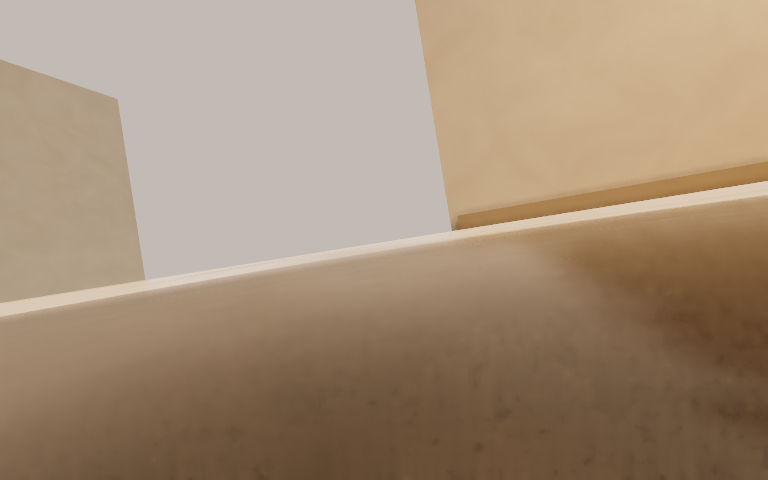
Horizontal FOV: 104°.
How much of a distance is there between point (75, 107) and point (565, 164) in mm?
6426

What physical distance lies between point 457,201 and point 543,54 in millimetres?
840

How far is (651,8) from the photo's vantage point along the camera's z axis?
1.368 m

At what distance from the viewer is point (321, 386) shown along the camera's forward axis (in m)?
0.114

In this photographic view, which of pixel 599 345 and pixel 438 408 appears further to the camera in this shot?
pixel 599 345

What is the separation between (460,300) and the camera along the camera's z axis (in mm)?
217

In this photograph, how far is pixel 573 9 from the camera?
1.468 meters

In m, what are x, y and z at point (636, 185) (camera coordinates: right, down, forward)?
(1.151, -0.249, 1.369)

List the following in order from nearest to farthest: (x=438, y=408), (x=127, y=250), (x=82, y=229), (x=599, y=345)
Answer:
(x=438, y=408) < (x=599, y=345) < (x=82, y=229) < (x=127, y=250)

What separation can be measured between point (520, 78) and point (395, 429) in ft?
6.121

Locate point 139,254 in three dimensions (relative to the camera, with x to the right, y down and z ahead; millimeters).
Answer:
(-4036, 239, 4955)

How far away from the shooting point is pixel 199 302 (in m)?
0.492

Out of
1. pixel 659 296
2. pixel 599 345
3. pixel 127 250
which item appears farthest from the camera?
pixel 127 250

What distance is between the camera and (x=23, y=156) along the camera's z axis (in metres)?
3.868

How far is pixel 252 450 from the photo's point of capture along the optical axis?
0.082m

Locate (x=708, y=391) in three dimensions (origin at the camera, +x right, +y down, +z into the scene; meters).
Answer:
(0.083, 0.039, 0.076)

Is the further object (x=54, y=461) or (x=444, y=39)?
(x=444, y=39)

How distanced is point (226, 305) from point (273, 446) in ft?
1.197

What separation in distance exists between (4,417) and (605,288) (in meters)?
0.316

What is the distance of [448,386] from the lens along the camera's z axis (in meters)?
0.099

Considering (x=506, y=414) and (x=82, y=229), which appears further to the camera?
(x=82, y=229)

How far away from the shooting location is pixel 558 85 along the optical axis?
4.937 ft

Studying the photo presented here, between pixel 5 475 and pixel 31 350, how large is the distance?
1.021ft
